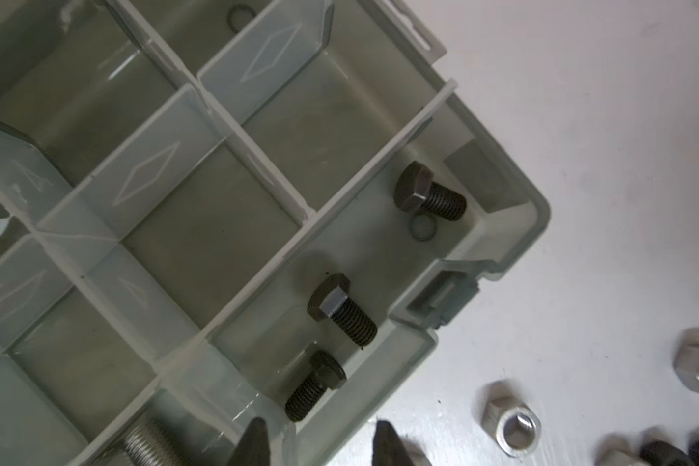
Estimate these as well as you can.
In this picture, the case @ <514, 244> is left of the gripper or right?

From what I can see, right.

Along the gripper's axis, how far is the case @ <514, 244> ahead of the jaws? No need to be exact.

Something like 6 cm.

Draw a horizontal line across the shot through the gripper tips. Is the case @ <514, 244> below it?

No.

